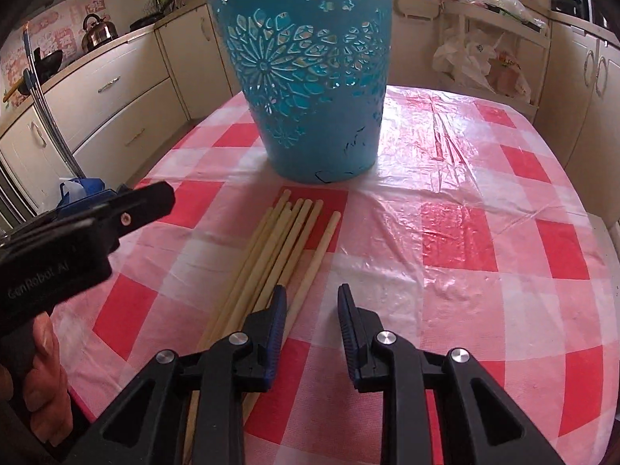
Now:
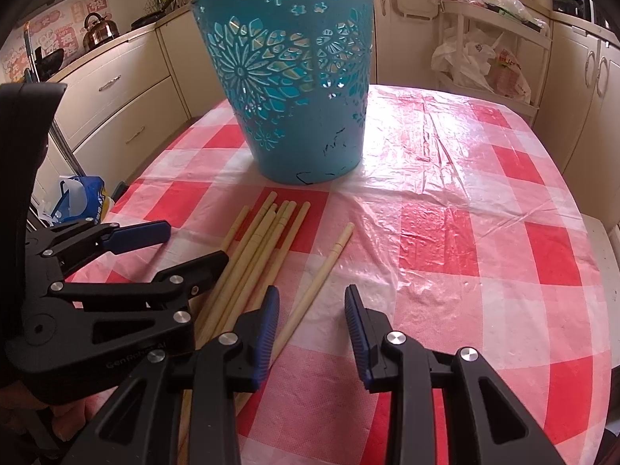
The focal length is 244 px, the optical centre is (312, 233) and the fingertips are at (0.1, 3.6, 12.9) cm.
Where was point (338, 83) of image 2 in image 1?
[361, 81]
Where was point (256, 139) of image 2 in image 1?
[275, 137]
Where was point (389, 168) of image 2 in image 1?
[405, 168]
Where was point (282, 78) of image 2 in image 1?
[307, 74]
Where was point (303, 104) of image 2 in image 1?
[326, 101]
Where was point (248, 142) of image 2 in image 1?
[264, 140]
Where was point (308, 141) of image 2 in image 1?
[329, 139]
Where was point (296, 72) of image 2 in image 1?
[322, 69]
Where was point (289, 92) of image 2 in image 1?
[314, 89]
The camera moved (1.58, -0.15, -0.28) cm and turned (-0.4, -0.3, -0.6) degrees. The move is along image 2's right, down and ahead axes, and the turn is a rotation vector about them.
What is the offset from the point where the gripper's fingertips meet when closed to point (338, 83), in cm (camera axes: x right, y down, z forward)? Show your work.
Same point in image 1: (361, 81)
Lens distortion: too large to triangulate
Depth by eye ≈ 12.8 cm
Right of the camera ≈ 1.6 cm
Down from the camera ≈ -9.2 cm
Offset = (right, down, depth) - fingertips = (1.6, -9.2, 12.8) - (0.1, 3.6, 12.9) = (1.5, -12.8, -0.1) cm
Between the fingers? no
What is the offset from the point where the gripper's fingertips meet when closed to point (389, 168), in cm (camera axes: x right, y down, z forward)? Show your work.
Same point in image 1: (405, 168)
Lens distortion: too large to triangulate
Depth by eye ≈ 19.3 cm
Right of the camera ≈ 6.5 cm
Down from the camera ≈ -5.5 cm
Offset = (right, down, depth) - fingertips = (6.5, -5.5, 19.3) - (0.1, 3.6, 12.9) = (6.4, -9.1, 6.4) cm
Between the fingers? no
